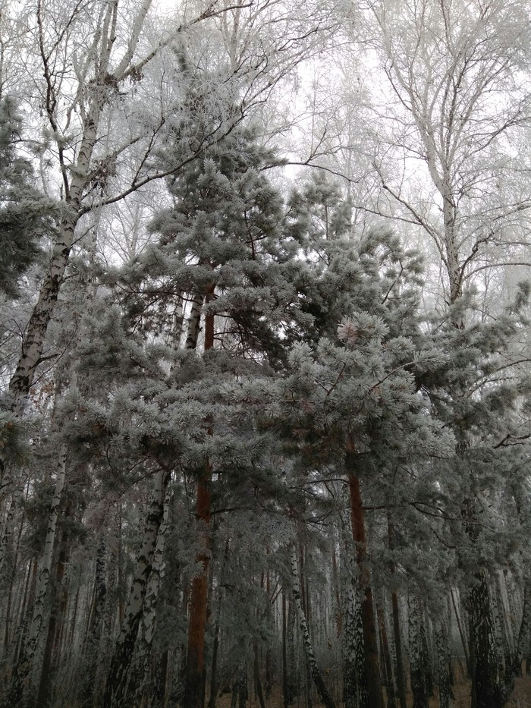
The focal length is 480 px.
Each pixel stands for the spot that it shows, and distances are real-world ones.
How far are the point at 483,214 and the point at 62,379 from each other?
815 centimetres

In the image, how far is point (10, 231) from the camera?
16.4 feet

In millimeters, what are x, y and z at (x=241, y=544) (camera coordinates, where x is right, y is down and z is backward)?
(-276, 2197, -5543)

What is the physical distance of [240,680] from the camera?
10.7 metres

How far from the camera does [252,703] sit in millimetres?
14016

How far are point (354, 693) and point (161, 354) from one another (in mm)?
6012

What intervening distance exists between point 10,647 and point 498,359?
14819 millimetres

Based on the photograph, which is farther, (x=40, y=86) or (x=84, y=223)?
(x=84, y=223)

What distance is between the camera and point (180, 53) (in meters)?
6.62

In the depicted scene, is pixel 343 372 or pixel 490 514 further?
pixel 490 514

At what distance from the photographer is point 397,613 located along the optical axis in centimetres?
1168

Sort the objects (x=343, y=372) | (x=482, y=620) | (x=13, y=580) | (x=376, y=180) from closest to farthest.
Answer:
(x=343, y=372) → (x=482, y=620) → (x=13, y=580) → (x=376, y=180)

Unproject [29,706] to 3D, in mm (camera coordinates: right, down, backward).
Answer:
(-4494, 6730, -9164)

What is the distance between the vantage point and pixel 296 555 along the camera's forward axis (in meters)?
10.2

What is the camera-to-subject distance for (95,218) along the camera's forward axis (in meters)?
5.52

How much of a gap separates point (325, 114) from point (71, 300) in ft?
20.3

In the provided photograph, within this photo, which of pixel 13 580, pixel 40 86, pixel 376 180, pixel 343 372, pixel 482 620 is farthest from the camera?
pixel 376 180

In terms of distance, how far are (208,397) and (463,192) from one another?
19.2 ft

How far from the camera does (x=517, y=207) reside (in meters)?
7.92

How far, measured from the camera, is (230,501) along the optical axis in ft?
20.1

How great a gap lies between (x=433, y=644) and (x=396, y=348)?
50.7 ft

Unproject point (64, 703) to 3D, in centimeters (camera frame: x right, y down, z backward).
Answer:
(-420, 728, -1002)

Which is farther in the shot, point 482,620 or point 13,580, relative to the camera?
point 13,580
